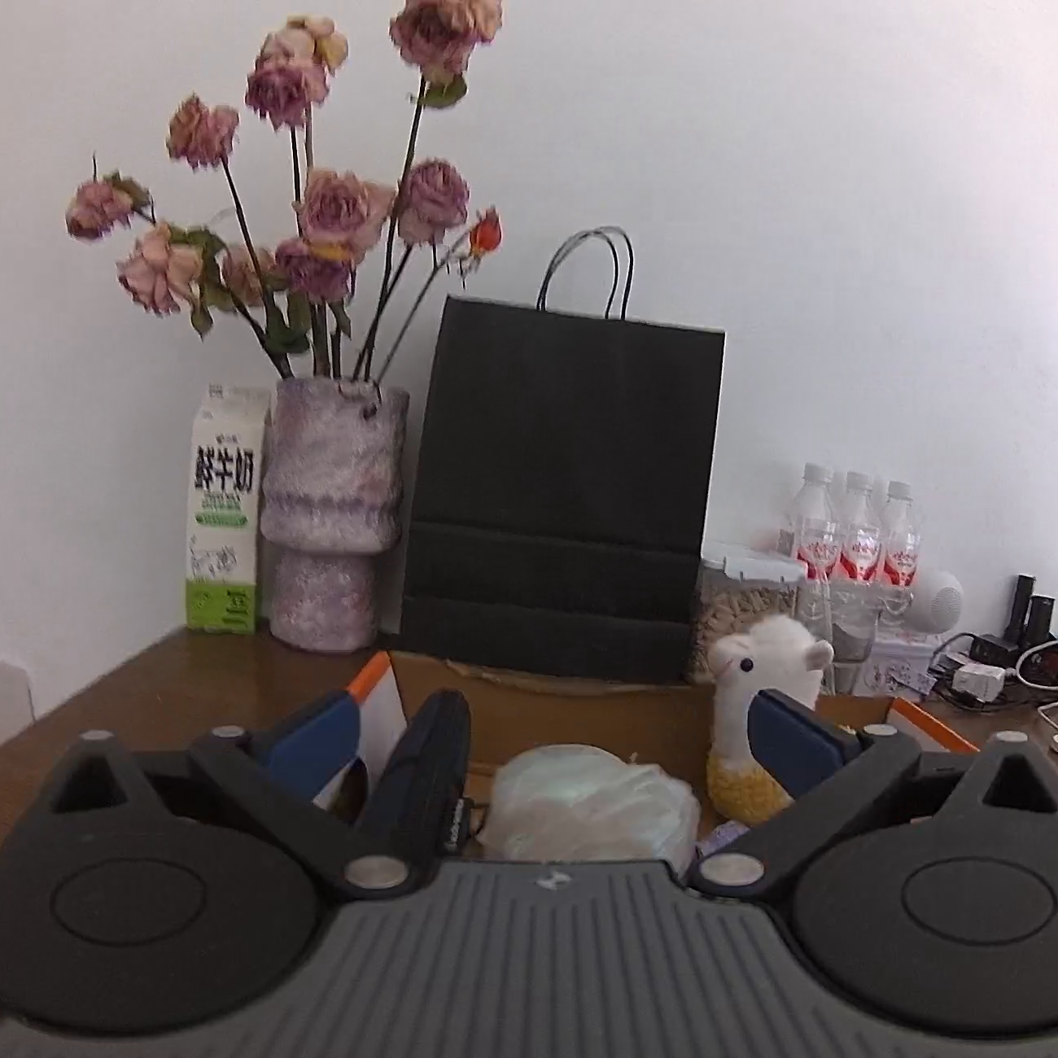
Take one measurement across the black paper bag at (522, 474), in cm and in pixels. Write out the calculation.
Actual size ≈ 25.1 cm
Edges: (418, 462), (706, 496)
Size in pixels = √((706 - 418)² + (496 - 462)²) = 290 px
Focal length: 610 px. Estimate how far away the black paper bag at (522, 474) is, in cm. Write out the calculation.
Distance = focal length × actual size / size in pixels = 610 × 25.1 / 290 = 52.8 cm
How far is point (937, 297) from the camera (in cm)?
63.7
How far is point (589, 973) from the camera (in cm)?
4.4
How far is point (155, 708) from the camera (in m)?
0.35
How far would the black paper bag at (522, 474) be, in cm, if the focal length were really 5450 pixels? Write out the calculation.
Distance = focal length × actual size / size in pixels = 5450 × 25.1 / 290 = 471.7 cm
